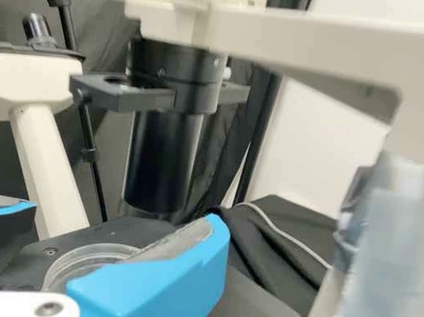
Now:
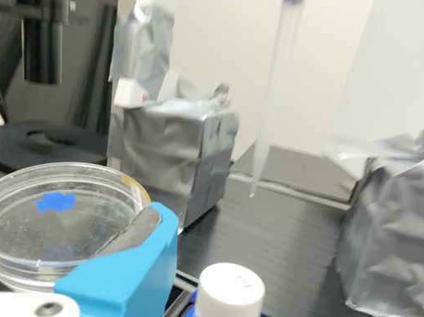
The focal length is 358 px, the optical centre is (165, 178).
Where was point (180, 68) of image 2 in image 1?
[309, 109]
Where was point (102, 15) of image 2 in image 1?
hidden
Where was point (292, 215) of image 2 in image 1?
out of view
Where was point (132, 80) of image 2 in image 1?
out of view
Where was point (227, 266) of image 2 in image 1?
out of view
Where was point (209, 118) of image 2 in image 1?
out of view
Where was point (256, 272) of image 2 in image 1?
out of view
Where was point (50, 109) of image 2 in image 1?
hidden
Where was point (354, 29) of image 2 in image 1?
out of view
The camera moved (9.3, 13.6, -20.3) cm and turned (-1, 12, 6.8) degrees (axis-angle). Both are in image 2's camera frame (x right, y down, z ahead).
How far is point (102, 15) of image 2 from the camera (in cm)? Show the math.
Same point in image 1: hidden, so can't triangulate
Depth by eye ≈ 114.2 cm
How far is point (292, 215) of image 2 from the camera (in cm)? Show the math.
Same point in image 1: out of view, so can't triangulate
Depth by eye ≈ 42.9 cm
